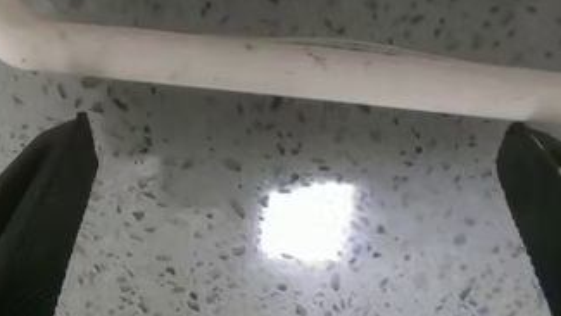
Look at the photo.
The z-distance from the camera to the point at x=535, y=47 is fifteen centimetres.
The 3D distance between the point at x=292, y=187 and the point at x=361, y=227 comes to two centimetres.
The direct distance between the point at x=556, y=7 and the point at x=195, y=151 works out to ten centimetres.
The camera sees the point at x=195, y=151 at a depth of fifteen centimetres.
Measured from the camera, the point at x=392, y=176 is sixteen centimetres away.
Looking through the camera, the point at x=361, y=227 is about sixteen centimetres away.
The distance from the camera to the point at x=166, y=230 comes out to sixteen centimetres.
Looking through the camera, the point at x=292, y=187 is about sixteen centimetres away.
